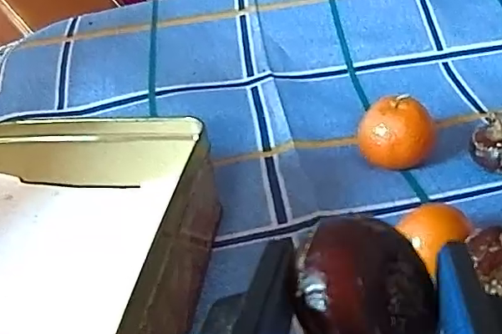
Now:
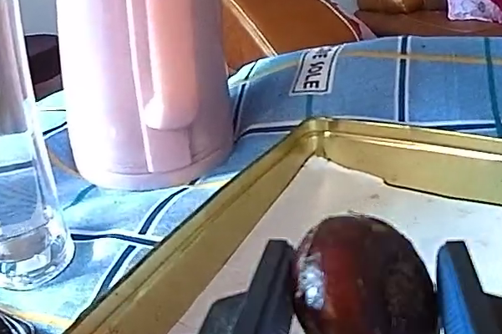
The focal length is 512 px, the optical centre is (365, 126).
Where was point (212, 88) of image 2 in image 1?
out of view
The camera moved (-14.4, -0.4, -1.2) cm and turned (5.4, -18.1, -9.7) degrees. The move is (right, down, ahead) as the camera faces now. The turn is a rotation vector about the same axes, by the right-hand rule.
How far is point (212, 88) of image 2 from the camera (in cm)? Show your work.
Same point in image 1: out of view, so can't triangulate
Depth by eye ≈ 37.1 cm
